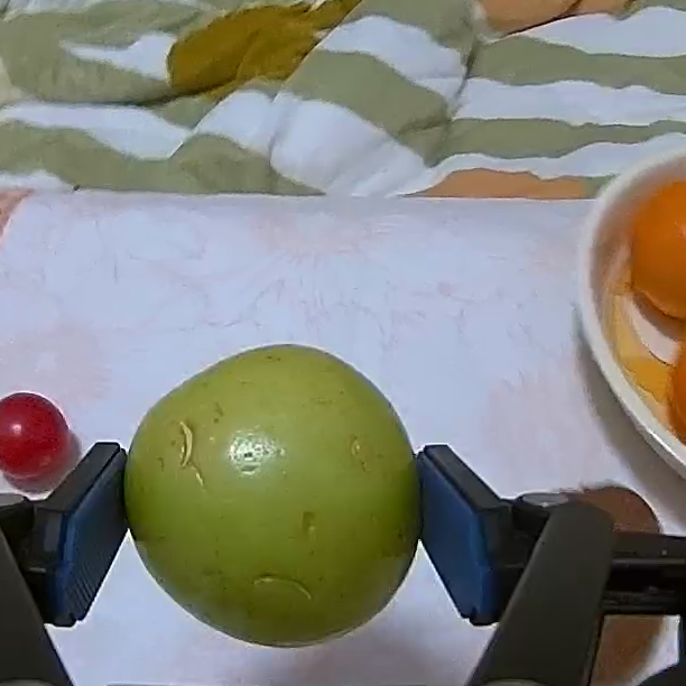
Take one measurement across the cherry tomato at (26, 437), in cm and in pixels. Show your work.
Real span ≈ 3.2 cm
Edges: (26, 392), (26, 480)
Span in the image = 480 - 392 = 88 px
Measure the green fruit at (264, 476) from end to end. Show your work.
Real span ≈ 4.7 cm
Edges: (210, 368), (343, 633)
Span in the image = sqrt((343 - 210)^2 + (633 - 368)^2) = 297 px
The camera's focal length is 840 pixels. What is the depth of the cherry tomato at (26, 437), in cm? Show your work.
Depth = focal length * real span / span in the image = 840 * 3.2 / 88 = 30.5 cm
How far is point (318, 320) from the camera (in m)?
0.339
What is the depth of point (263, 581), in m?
0.117
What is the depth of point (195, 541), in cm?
12.0
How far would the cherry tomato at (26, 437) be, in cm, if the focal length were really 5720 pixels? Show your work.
Depth = focal length * real span / span in the image = 5720 * 3.2 / 88 = 208.0 cm
